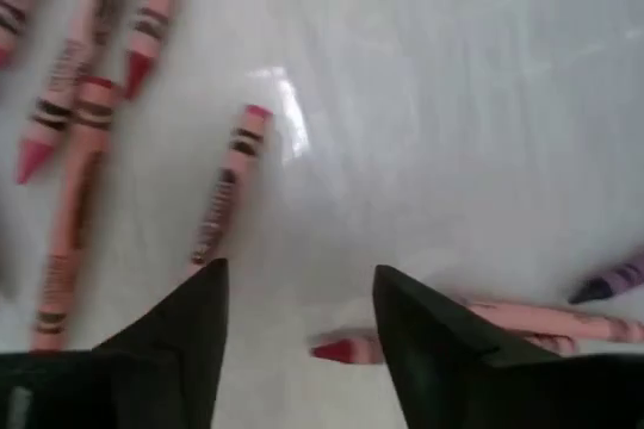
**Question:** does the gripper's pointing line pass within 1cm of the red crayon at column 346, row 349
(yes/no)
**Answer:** No.

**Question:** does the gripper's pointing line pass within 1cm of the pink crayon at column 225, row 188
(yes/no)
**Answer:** No.

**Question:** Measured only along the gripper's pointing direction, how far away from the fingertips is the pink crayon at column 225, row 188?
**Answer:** Approximately 0.6in.

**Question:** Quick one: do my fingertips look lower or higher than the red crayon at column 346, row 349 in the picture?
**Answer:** Higher.

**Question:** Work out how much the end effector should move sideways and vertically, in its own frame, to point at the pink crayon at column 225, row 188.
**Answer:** Left by 0.9in / up by 0.9in.

